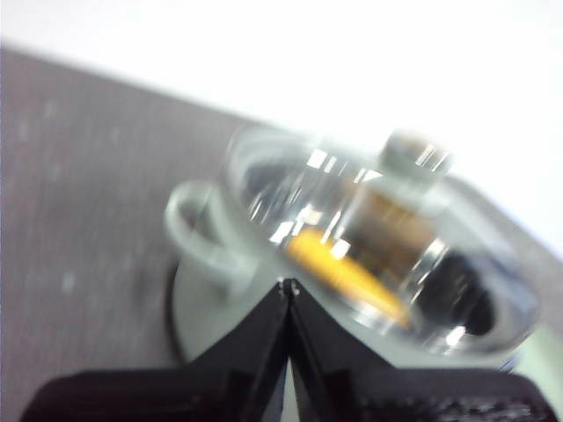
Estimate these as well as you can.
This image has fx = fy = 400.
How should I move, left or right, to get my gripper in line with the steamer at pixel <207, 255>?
Left.

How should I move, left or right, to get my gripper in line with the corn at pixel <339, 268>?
Right.

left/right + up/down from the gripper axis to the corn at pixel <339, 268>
4.0 centimetres to the right, then 8.1 centimetres down.

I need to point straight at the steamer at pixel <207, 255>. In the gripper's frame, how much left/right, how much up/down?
4.2 centimetres to the left, then 2.3 centimetres down.

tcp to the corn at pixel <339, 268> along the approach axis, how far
Approximately 16.5 centimetres.

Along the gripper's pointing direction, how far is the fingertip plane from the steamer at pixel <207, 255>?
Approximately 7.2 centimetres.

